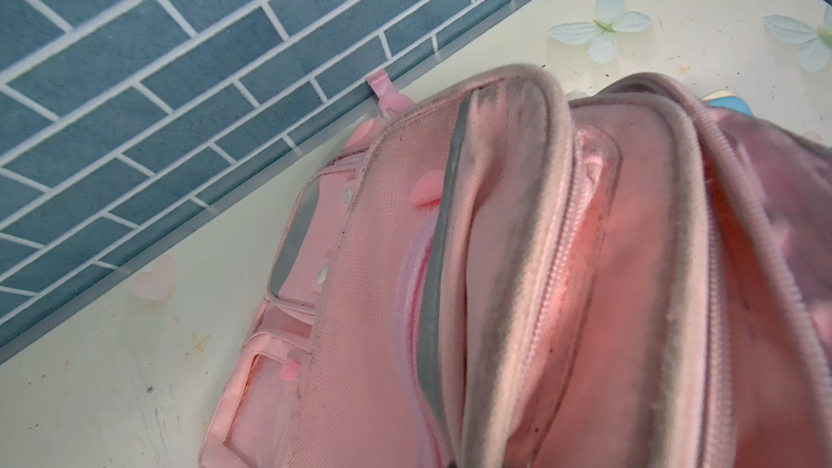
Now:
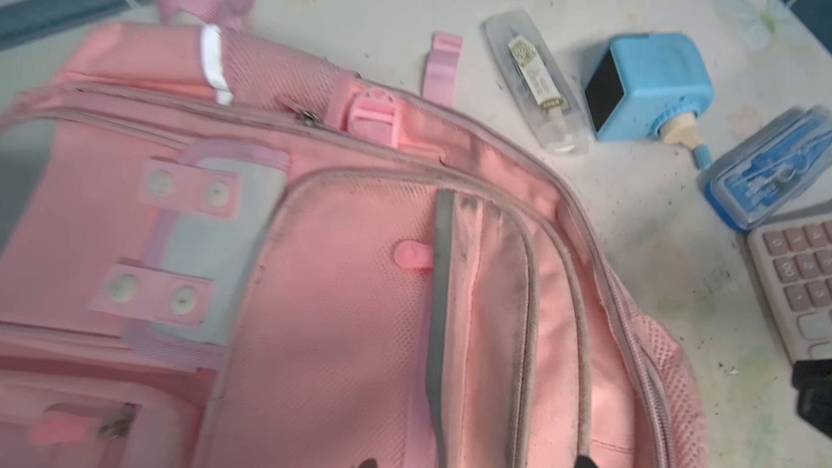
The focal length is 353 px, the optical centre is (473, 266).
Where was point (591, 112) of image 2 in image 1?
hidden
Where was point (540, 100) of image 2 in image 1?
hidden
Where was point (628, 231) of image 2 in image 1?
hidden
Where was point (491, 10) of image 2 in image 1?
hidden
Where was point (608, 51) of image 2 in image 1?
hidden
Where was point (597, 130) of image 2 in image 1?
hidden
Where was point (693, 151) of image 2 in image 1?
hidden
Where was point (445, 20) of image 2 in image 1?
hidden
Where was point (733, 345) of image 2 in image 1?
hidden
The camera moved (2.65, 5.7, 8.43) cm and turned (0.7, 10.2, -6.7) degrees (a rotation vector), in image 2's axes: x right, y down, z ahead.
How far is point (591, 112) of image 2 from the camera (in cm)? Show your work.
Match in image 1: hidden, so can't triangulate
Depth ≈ 31.1 cm
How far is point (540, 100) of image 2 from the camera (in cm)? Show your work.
Match in image 1: hidden, so can't triangulate
Depth ≈ 29.2 cm
